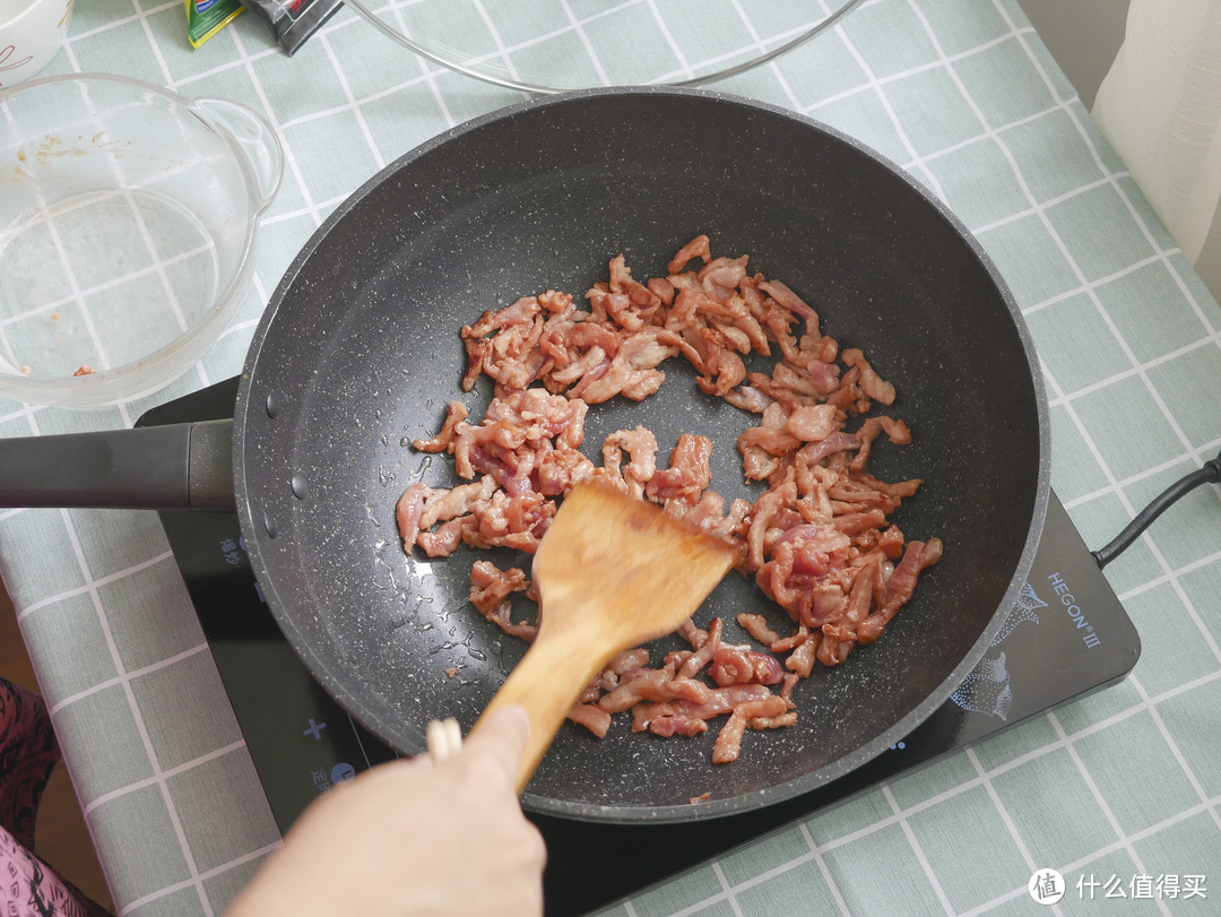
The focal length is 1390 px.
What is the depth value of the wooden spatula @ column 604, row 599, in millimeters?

~523 millimeters.

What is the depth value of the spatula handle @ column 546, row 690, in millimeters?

~488 millimeters.

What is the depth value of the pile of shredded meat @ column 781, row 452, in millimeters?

~605 millimeters.

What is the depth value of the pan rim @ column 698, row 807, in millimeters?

~468 millimeters.

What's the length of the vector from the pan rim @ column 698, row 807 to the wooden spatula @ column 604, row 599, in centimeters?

~9.0 centimeters.

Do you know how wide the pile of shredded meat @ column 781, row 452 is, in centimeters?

~20.3 centimeters.

